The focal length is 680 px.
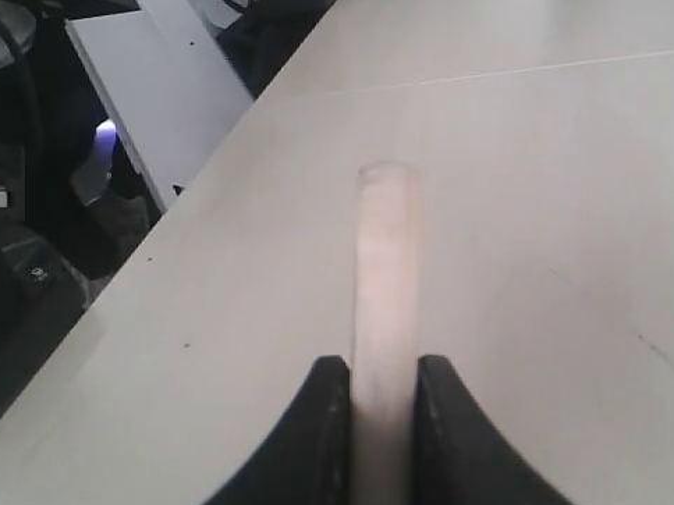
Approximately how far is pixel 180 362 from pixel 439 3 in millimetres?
634

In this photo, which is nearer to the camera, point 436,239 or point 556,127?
point 436,239

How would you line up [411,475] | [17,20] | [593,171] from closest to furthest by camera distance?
[411,475] → [593,171] → [17,20]

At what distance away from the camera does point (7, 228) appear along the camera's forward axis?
1.447 ft

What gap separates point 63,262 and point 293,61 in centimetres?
41.6

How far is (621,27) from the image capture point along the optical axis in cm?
66.0

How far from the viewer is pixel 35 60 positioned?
1.624 metres

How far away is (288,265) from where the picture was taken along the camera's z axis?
45.9 cm

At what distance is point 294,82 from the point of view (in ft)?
2.431

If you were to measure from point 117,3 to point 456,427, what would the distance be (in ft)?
4.187

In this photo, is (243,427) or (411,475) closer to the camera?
(411,475)

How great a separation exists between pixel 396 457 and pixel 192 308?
1.178ft

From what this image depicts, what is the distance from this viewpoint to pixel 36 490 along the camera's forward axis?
353 millimetres

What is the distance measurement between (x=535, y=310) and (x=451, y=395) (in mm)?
284

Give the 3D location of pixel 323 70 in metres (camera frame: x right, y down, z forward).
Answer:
(-0.015, -0.202, 0.753)

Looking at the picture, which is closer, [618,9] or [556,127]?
[556,127]

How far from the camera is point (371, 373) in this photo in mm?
100

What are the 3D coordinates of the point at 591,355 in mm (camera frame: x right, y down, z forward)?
(125, 51, 335)

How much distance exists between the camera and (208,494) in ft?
1.067

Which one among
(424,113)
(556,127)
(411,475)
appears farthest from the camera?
(424,113)

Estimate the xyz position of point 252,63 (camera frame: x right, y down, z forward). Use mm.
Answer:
(-151, -340, 1227)

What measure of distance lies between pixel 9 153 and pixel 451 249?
26.3 centimetres

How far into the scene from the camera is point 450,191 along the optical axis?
1.598 ft
